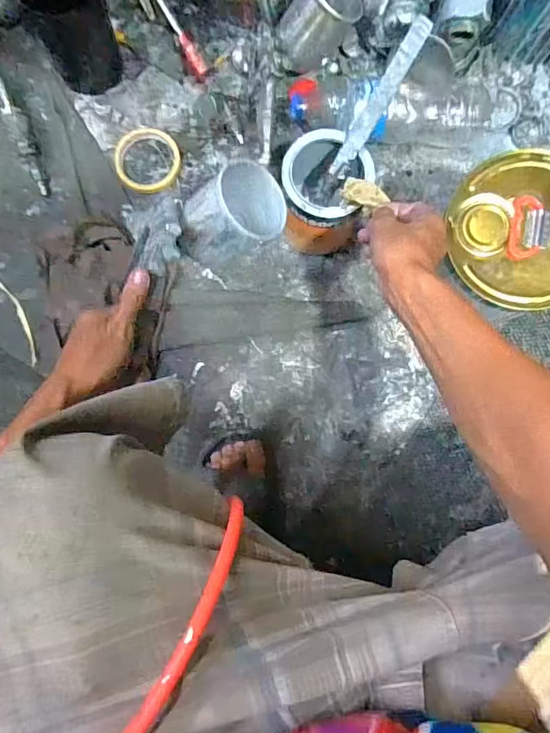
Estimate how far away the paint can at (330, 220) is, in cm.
64.6
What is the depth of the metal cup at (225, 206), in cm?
50.5
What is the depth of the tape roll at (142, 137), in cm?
70.5
